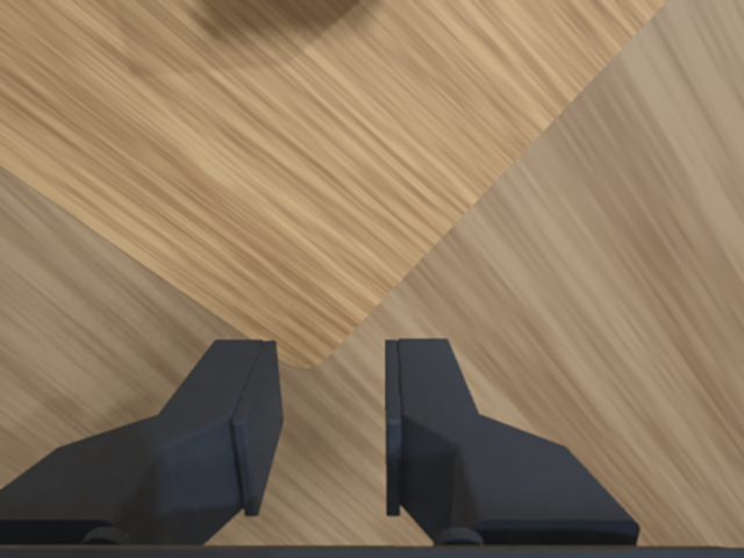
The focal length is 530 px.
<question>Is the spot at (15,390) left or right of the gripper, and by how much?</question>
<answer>16.7cm left to line up with the spot at (15,390).</answer>
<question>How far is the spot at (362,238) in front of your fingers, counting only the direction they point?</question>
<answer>About 13.1cm, forward only.</answer>
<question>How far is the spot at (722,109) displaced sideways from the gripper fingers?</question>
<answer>14.6cm right to line up with the spot at (722,109).</answer>
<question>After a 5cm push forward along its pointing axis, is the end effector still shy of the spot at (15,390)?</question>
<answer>yes</answer>
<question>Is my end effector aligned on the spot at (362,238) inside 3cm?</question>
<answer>yes</answer>
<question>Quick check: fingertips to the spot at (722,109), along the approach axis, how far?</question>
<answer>13.8cm more.</answer>
